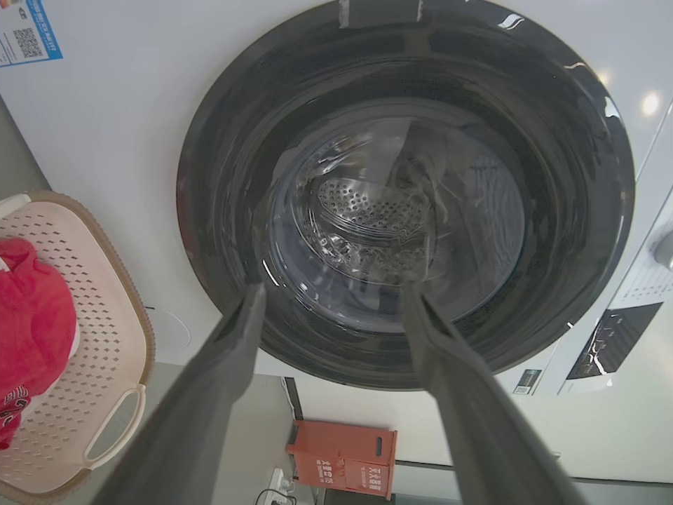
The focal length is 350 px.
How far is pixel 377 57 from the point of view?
0.285m

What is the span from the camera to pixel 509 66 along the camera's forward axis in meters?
0.275

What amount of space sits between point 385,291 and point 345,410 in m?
1.045

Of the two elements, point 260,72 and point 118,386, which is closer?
point 260,72

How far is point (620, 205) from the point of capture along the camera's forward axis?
1.070ft

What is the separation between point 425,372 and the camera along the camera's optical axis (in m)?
0.088

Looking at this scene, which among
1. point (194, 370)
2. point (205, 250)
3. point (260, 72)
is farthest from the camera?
point (205, 250)

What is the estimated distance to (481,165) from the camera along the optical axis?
0.359 metres

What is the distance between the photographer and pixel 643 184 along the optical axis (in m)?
0.335

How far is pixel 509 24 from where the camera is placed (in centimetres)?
25.4

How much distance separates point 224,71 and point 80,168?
246mm

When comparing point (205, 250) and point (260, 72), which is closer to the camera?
point (260, 72)

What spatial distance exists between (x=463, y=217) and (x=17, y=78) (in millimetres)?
526

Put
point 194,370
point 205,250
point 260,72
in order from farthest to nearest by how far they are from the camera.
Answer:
point 205,250 → point 260,72 → point 194,370

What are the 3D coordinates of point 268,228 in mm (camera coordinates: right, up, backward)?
(-85, 31, -426)

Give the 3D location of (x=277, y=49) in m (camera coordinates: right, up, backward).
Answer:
(-0.051, 0.175, -0.287)

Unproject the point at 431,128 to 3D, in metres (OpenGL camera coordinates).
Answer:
(0.097, 0.126, -0.345)

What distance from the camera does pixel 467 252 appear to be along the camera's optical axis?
435 mm

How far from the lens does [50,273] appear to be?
387 millimetres

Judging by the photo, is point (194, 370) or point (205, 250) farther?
point (205, 250)

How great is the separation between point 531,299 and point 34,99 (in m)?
0.619

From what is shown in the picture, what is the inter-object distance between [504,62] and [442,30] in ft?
0.194

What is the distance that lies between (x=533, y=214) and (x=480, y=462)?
36.5 cm
